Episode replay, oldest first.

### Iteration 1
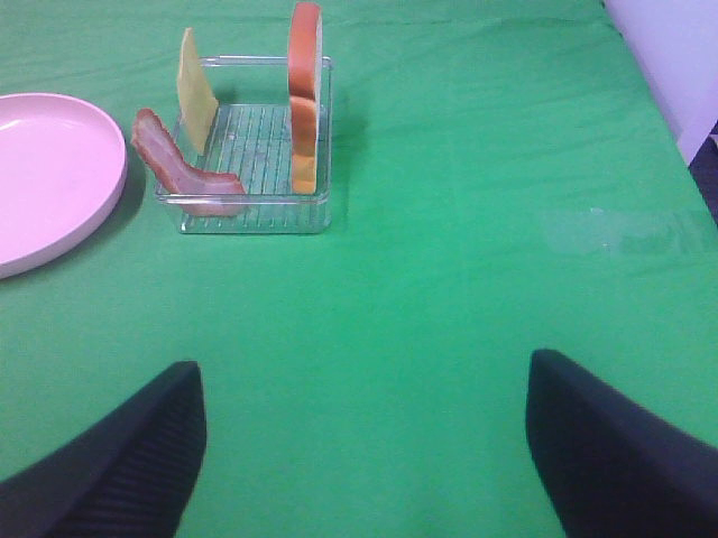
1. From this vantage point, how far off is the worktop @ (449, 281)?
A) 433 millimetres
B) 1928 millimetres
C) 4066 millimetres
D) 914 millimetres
A) 433 millimetres
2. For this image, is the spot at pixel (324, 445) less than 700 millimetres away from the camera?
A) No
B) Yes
B) Yes
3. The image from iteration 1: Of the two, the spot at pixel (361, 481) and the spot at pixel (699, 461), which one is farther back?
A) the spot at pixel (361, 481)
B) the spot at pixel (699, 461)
A) the spot at pixel (361, 481)
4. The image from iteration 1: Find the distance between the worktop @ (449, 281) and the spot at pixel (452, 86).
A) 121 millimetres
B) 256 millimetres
B) 256 millimetres

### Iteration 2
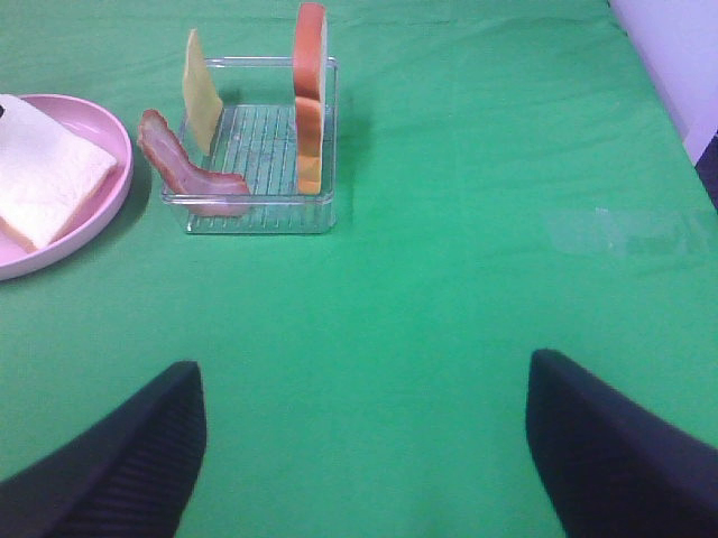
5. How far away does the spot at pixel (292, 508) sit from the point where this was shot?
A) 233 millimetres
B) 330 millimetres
B) 330 millimetres
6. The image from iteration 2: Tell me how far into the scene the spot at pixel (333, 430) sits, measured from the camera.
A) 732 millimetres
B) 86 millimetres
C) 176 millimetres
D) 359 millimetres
D) 359 millimetres
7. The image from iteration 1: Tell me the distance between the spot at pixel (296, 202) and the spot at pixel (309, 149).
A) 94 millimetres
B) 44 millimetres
B) 44 millimetres
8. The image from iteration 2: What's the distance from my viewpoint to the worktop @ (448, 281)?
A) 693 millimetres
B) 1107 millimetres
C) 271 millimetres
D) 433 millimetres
D) 433 millimetres
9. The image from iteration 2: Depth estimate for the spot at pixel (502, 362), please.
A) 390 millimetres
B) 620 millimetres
A) 390 millimetres
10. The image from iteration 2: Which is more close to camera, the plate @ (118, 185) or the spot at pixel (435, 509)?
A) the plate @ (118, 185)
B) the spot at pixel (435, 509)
B) the spot at pixel (435, 509)
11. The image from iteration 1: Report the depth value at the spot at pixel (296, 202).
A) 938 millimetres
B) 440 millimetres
B) 440 millimetres
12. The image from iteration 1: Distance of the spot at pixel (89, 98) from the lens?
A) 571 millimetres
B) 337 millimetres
A) 571 millimetres
